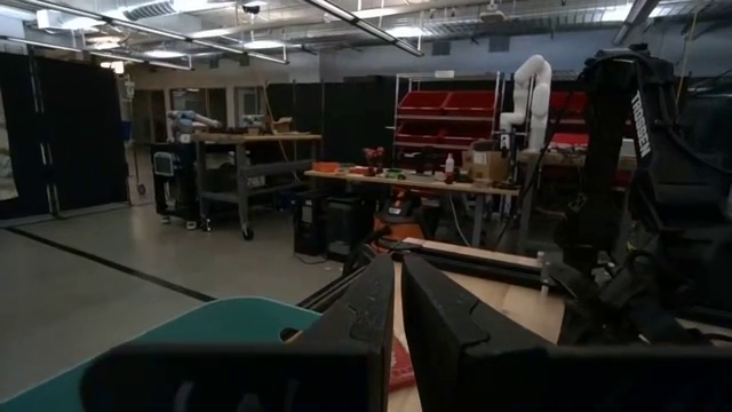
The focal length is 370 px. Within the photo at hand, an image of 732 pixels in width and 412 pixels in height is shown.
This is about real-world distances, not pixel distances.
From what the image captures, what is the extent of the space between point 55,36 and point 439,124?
4.924 m

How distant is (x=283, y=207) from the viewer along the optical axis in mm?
4579

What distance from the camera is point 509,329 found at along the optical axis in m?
0.063

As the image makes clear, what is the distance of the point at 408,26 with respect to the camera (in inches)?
176.76

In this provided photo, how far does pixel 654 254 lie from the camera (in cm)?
41.9

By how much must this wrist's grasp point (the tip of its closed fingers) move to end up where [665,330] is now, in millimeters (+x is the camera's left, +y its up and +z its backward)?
(-304, -109, -279)

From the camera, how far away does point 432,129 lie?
3869mm

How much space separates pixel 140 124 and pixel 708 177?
19.276 ft

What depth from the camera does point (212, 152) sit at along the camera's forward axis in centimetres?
421.4

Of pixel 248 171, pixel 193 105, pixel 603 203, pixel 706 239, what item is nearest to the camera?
pixel 706 239

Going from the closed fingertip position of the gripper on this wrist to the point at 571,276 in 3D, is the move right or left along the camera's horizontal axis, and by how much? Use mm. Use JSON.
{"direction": "right", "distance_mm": 228}

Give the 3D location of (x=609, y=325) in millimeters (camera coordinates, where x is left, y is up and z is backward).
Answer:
(-277, -134, -423)

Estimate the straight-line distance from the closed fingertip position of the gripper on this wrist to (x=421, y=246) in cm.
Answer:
77.3

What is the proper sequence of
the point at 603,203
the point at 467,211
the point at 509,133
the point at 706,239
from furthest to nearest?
the point at 467,211
the point at 509,133
the point at 603,203
the point at 706,239

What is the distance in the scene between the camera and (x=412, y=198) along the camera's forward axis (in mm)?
3226

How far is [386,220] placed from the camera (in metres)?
3.046

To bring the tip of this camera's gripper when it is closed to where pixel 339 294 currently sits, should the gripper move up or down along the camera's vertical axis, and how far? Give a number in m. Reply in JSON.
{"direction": "down", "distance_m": 0.121}

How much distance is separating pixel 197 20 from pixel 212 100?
0.968 metres

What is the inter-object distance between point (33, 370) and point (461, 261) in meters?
2.122

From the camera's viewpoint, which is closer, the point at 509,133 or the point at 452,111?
the point at 509,133

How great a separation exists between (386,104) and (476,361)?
13.815 ft

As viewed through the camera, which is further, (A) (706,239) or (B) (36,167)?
(B) (36,167)

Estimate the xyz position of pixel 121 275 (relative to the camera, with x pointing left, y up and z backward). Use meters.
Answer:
(1.872, -0.502, -2.784)

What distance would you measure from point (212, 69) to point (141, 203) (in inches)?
80.82

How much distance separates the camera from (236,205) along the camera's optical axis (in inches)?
170.67

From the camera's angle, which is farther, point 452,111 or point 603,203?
point 452,111

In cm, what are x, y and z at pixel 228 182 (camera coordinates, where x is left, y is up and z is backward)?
(157.6, 29.7, -415.0)
